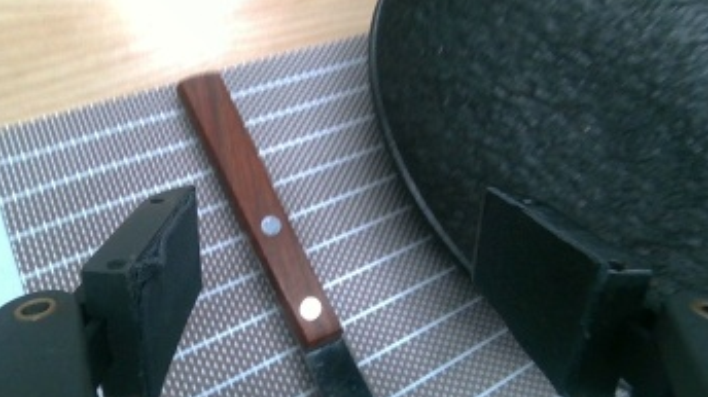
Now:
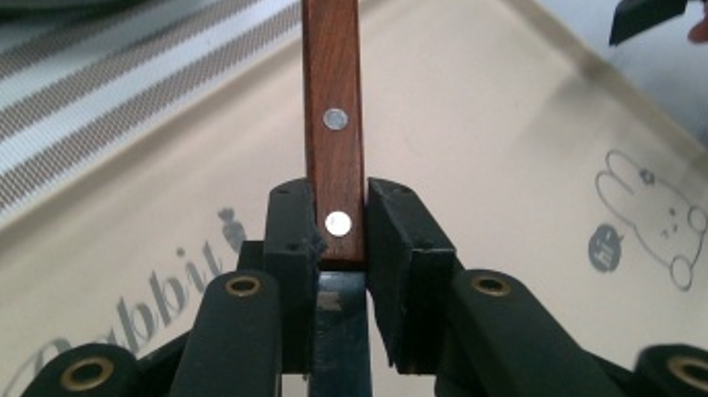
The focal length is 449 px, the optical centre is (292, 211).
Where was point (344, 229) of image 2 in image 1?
moved
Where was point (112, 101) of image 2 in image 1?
out of view
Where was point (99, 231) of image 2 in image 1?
out of view
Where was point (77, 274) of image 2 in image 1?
out of view
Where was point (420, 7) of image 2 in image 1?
out of view
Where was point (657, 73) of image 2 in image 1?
out of view
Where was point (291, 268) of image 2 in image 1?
on the gripper
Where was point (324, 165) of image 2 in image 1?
moved
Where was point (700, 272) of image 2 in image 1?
out of view
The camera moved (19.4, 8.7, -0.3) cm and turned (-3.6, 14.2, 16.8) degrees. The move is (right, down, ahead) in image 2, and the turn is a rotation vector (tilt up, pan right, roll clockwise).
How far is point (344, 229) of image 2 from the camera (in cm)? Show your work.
Match in image 1: it moved, so can't triangulate
Depth by eye ~ 9.5 cm
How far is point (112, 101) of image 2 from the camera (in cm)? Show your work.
Match in image 1: out of view, so can't triangulate
Depth by eye ~ 18.1 cm
